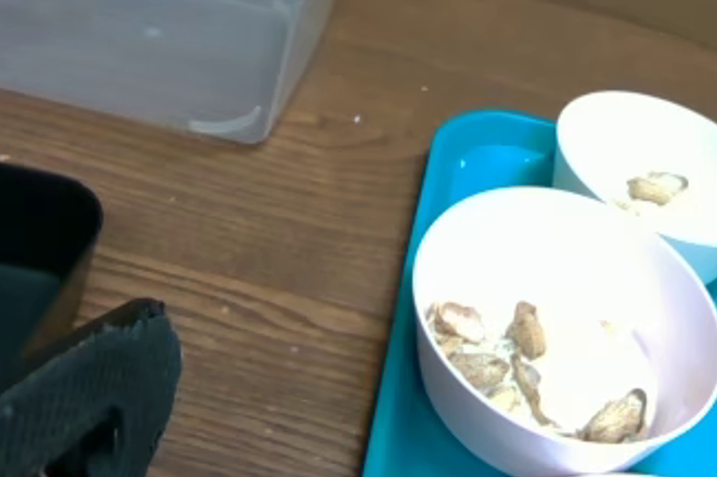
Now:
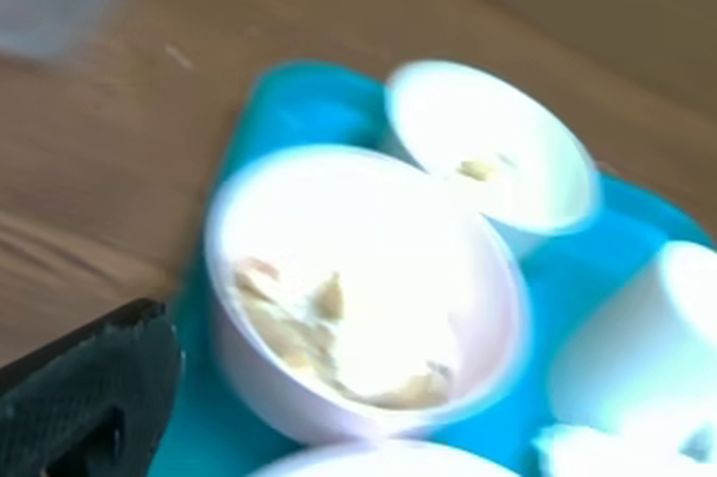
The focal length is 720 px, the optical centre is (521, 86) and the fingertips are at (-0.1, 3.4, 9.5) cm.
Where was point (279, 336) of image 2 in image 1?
[486, 377]
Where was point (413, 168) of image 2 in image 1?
[589, 199]
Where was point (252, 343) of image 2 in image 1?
[461, 385]
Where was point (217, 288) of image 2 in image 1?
[426, 335]
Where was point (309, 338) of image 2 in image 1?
[515, 377]
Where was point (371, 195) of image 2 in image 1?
[552, 228]
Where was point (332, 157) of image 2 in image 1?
[510, 198]
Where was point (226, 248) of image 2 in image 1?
[424, 295]
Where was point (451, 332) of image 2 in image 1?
[640, 353]
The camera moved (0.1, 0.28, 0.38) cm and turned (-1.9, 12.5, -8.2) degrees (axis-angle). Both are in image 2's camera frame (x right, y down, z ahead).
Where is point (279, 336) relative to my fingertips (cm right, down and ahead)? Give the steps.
In image 1: (486, 377)
Lens distortion: small
With the camera's turn undone = (486, 377) rotated by (1.9, -12.5, 8.2) degrees = (285, 341)
Disparity in x = 285 - 279 = 6 px, too small to triangulate
Depth: about 25.7 cm
Right of the camera = (x - centre x) * depth / focal length = (279 - 521) * 25.7 / 720 = -8.6 cm
Down from the camera = (y - centre y) * depth / focal length = (336 - 86) * 25.7 / 720 = 8.9 cm
From the fingertips = (right, down, depth) - fingertips = (-8.6, 8.9, 25.7) - (-0.1, 3.4, 9.5) = (-8.5, 5.5, 16.2) cm
Between the fingers? no
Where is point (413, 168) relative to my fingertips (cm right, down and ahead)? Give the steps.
In image 1: (589, 199)
Lens distortion: small
With the camera's turn undone = (589, 199) rotated by (1.9, -12.5, 8.2) degrees = (417, 172)
Disparity in x = 417 - 413 = 4 px, too small to triangulate
Depth: about 30.6 cm
Right of the camera = (x - centre x) * depth / focal length = (413 - 521) * 30.6 / 720 = -4.6 cm
Down from the camera = (y - centre y) * depth / focal length = (168 - 86) * 30.6 / 720 = 3.5 cm
From the fingertips = (right, down, depth) - fingertips = (-4.6, 3.5, 30.6) - (-0.1, 3.4, 9.5) = (-4.5, 0.1, 21.1) cm
Between the fingers? no
